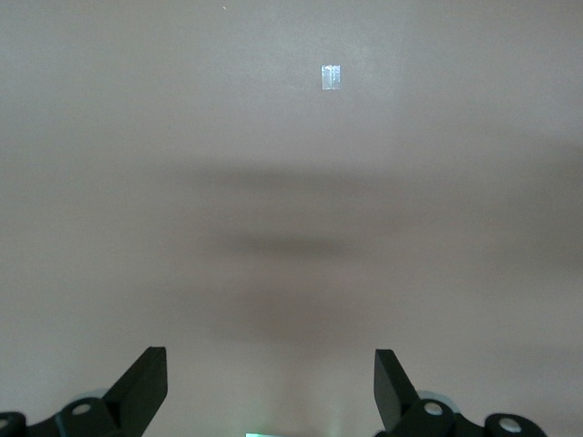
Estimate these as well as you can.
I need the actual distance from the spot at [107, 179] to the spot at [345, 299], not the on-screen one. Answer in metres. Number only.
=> 0.403
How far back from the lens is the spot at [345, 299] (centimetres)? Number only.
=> 55.9
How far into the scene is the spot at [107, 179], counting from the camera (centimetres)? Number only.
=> 51.6
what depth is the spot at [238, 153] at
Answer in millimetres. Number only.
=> 500
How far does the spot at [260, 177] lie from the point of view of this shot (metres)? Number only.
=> 0.510
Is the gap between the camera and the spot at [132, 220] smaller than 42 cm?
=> No
